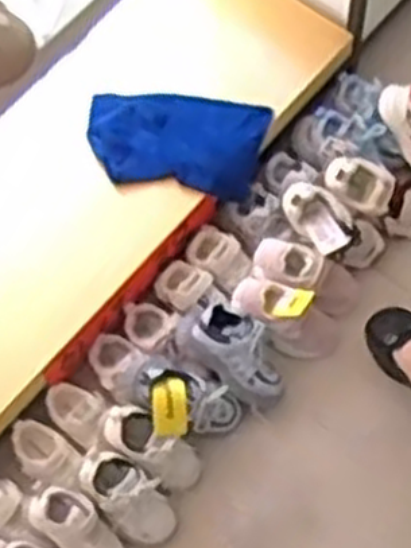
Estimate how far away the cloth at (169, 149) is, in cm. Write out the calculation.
Endpoints: (87, 131), (260, 156)
Physical size ≈ 25.0 cm
Size in pixels = √((260 - 87)² + (156 - 131)²) = 175 px
Focal length ≈ 1000 px
Depth = focal length · physical size / size in pixels = 1000 · 25.0 / 175 = 142.9 cm
